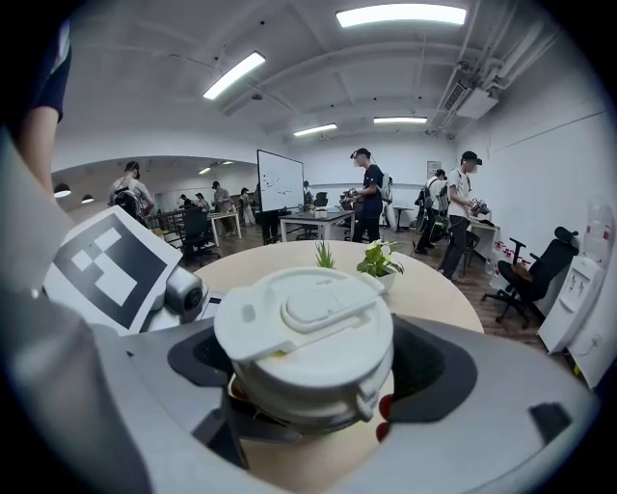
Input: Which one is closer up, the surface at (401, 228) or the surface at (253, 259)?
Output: surface at (253, 259)
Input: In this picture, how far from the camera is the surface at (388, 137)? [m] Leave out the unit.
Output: 3.39
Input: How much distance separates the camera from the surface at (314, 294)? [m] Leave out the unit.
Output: 0.09
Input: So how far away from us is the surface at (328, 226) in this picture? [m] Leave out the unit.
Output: 1.64
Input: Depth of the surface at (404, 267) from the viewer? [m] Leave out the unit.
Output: 0.50
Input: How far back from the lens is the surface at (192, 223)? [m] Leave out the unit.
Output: 2.22
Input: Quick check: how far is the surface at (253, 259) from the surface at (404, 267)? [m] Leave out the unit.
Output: 0.63
